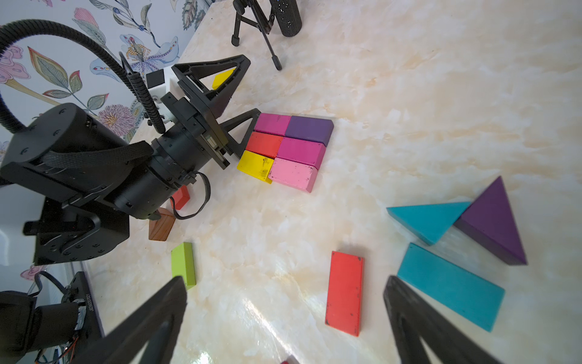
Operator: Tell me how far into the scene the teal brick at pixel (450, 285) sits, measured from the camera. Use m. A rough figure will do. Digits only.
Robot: 0.16
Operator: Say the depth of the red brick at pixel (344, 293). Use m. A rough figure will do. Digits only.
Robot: 0.19
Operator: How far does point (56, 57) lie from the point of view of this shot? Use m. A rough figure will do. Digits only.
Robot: 0.47
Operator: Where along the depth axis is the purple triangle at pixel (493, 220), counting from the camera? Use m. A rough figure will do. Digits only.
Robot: 0.15
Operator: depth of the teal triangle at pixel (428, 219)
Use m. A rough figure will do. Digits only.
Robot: 0.16
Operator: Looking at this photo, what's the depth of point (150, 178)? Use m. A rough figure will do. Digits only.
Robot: 0.21
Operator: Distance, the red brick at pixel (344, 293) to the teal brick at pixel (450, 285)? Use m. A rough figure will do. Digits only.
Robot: 0.08
